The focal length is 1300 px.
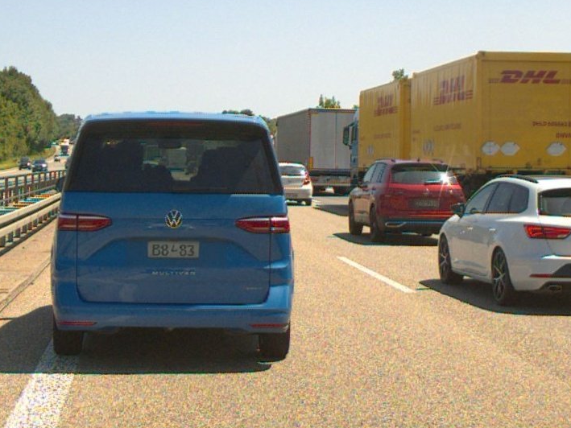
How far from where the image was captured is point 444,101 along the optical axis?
34156 millimetres

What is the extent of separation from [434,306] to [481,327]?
1855mm

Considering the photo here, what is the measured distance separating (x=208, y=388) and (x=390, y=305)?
18.7 ft

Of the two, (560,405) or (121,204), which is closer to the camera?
(560,405)

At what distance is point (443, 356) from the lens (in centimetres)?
1066

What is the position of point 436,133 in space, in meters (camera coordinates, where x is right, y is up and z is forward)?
(4.00, 2.07, 35.10)

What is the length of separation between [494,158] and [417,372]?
2159 centimetres

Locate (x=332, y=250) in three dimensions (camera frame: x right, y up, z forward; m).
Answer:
(0.83, -0.62, 23.62)

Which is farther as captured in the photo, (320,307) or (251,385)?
(320,307)

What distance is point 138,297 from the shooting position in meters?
9.55

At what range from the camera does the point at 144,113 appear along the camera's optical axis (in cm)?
995

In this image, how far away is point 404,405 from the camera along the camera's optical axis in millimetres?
8486

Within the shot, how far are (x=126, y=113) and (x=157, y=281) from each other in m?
1.33

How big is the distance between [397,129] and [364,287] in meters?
23.7

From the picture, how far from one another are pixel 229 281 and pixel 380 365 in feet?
4.53

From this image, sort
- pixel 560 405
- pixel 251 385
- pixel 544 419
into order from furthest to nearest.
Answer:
pixel 251 385, pixel 560 405, pixel 544 419

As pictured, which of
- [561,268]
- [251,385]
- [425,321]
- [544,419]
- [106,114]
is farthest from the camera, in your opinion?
[561,268]

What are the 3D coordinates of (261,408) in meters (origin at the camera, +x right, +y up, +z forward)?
(-0.15, -1.16, 8.20)

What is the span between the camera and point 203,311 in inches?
375

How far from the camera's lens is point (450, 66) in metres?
33.5

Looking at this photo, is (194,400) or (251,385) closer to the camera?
(194,400)

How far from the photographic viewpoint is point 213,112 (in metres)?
10.0

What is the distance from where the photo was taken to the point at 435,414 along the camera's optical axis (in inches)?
323
